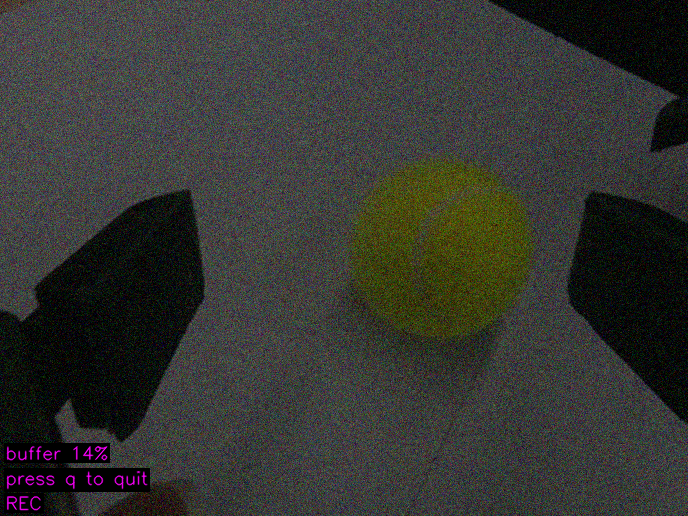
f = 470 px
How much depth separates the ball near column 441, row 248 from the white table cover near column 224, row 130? about 3.5 in
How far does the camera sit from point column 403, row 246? about 5.9 in
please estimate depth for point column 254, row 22 about 11.2 in
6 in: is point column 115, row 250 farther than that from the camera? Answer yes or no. no
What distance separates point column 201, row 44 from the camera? about 10.4 in
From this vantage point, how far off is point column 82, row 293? about 2.6 in
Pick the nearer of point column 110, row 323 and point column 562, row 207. point column 110, row 323
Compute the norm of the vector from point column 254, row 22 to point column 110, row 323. about 10.4 in
